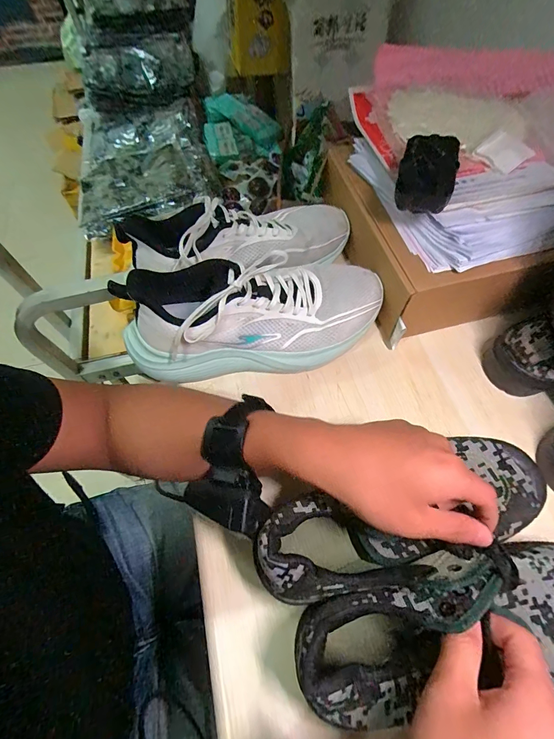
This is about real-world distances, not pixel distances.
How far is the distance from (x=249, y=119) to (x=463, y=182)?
1.092 m

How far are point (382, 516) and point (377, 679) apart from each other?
0.341 feet

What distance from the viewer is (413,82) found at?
416 millimetres

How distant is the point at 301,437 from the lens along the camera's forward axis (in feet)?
0.836

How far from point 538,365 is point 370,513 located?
240mm

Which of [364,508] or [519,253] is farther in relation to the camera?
[519,253]

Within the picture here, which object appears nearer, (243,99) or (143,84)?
(143,84)

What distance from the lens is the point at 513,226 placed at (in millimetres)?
346

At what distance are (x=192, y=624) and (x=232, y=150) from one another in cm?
131.2

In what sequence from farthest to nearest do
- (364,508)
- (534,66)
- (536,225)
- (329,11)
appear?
1. (329,11)
2. (534,66)
3. (536,225)
4. (364,508)

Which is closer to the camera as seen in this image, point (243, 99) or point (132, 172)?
point (132, 172)

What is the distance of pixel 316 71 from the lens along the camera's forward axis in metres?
0.794

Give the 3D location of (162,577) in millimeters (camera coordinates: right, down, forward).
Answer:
(-158, 289, 469)

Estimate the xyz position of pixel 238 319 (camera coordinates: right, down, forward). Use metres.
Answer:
(-0.038, -0.049, 0.329)

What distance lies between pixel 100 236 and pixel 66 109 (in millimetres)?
1772

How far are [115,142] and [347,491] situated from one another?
1.354m

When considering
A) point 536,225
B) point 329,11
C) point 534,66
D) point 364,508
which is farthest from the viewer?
point 329,11

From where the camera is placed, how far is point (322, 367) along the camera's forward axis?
39.0cm

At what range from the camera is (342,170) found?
445 mm

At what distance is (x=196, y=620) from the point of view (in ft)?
1.481

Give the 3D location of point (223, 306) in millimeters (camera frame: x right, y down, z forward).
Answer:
(-49, -59, 315)

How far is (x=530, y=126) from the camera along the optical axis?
37.9 cm

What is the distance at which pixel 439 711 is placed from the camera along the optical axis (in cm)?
17.4
